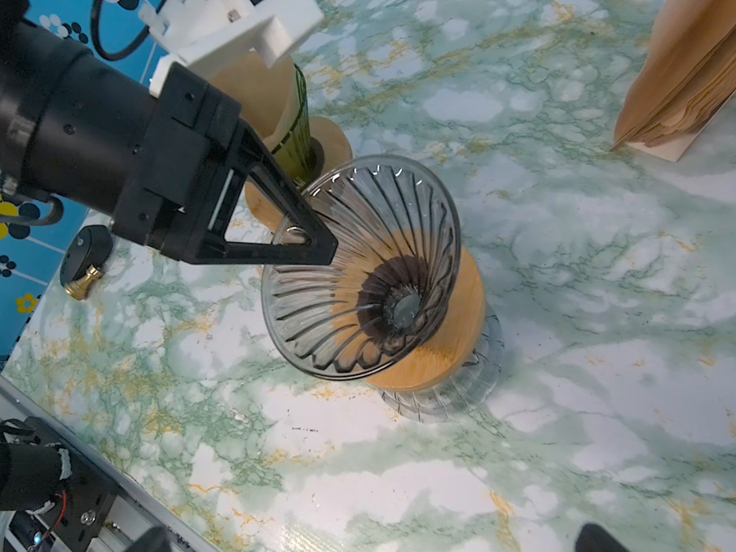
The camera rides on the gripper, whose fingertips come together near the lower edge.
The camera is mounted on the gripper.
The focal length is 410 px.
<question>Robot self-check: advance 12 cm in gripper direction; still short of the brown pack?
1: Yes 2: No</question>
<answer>1</answer>
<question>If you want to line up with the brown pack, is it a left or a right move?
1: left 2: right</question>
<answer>2</answer>
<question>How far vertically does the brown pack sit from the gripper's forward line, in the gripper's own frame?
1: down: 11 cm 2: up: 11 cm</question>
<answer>2</answer>
